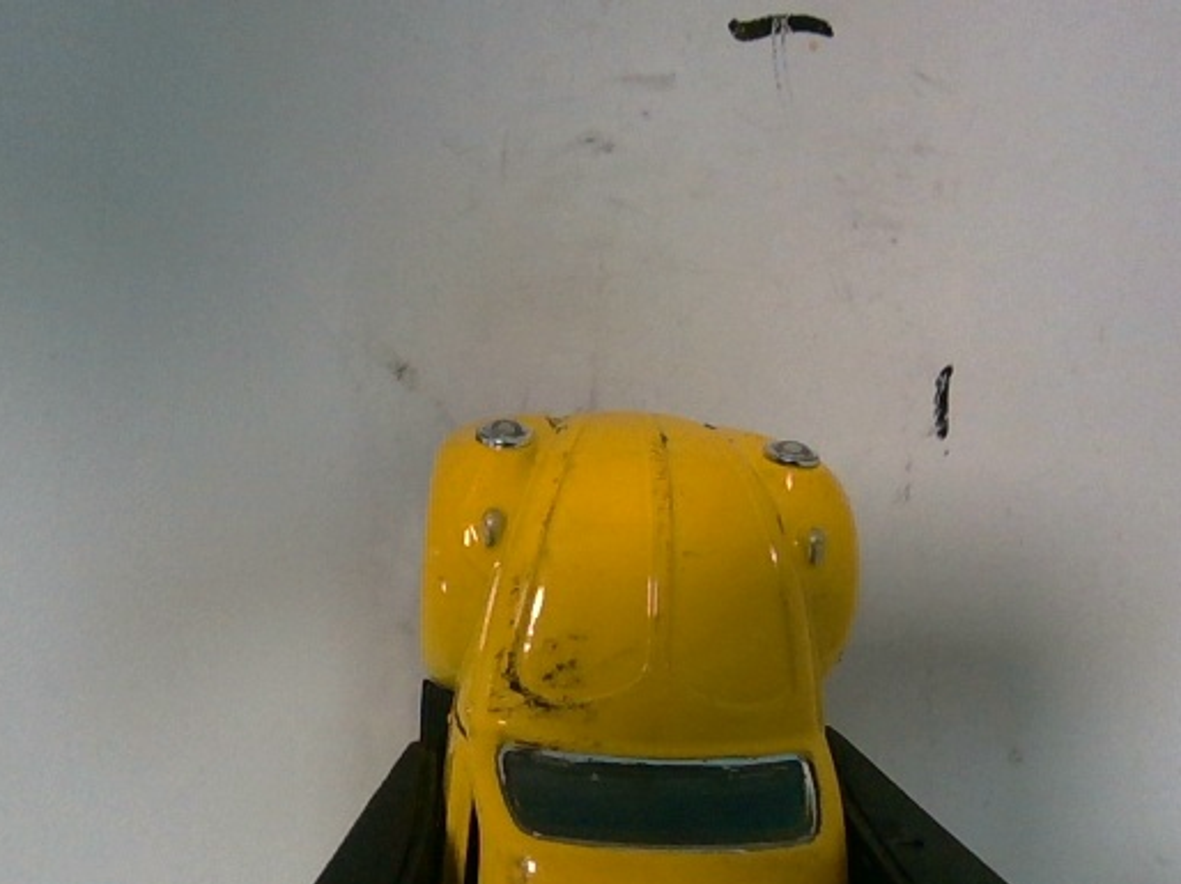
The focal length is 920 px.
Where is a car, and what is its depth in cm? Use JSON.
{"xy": [642, 575], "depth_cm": 8.2}
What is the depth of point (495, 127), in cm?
11.7
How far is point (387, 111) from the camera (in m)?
0.12
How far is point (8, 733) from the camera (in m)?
0.11
